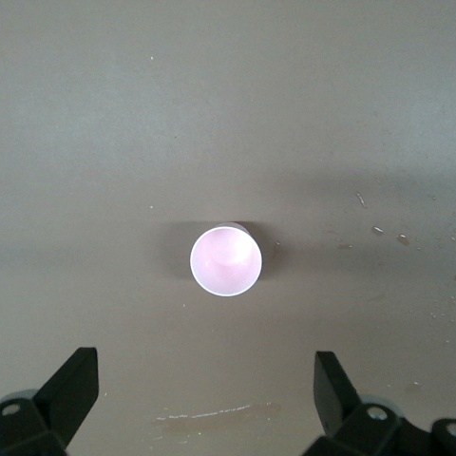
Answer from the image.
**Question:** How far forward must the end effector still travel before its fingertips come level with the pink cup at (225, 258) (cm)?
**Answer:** roughly 30.9cm

